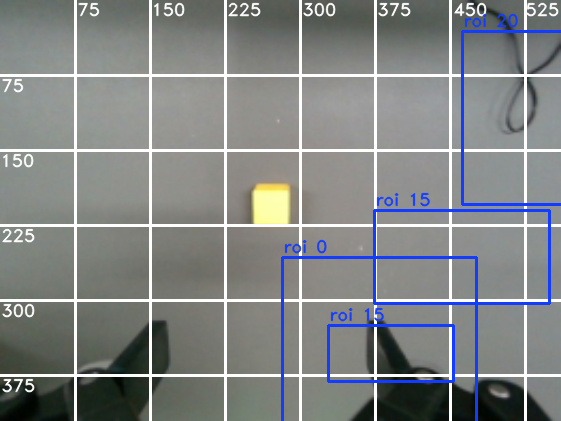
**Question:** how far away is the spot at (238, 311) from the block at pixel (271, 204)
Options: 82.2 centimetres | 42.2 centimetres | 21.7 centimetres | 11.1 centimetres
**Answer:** 21.7 centimetres

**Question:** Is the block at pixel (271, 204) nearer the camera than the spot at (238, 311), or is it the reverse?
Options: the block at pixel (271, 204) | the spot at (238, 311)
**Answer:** the block at pixel (271, 204)

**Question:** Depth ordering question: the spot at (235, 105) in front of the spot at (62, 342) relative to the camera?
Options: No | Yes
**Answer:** Yes

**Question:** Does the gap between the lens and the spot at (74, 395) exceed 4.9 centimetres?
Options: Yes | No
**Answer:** Yes

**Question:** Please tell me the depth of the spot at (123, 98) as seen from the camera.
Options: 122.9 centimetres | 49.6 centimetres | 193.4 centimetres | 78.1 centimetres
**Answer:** 49.6 centimetres

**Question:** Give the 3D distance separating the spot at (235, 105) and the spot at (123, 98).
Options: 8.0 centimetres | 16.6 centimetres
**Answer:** 16.6 centimetres

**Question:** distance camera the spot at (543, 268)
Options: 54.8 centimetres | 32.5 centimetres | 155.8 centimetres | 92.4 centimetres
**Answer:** 54.8 centimetres

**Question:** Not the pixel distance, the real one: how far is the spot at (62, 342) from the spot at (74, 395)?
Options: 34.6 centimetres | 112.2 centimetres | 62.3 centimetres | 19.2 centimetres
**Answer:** 62.3 centimetres

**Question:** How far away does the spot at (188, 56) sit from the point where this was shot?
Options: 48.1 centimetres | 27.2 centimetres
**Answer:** 48.1 centimetres

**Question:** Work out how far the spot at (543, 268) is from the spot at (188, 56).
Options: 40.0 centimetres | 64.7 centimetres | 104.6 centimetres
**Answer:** 64.7 centimetres

